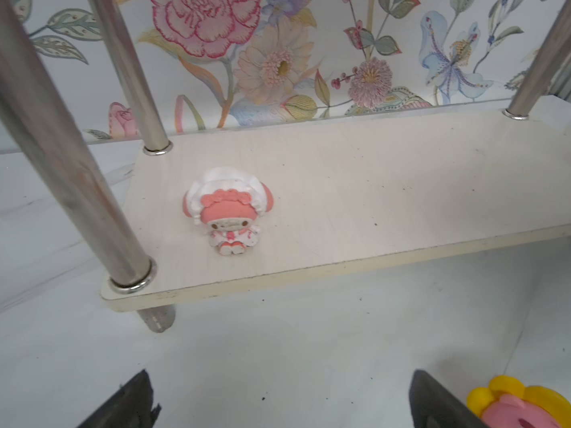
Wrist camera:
Question: Is the width of the whitish-and-pink figurine @ (228, 197) smaller than 33 millimeters? (Y/N)
Answer: N.

Question: Given the location of the chrome leg @ (159, 316), what camera-frame translation (left/right, up/down, forward/back) would bring the whitish-and-pink figurine @ (228, 197) to it?
Answer: 68 millimeters left, 84 millimeters down and 55 millimeters forward.

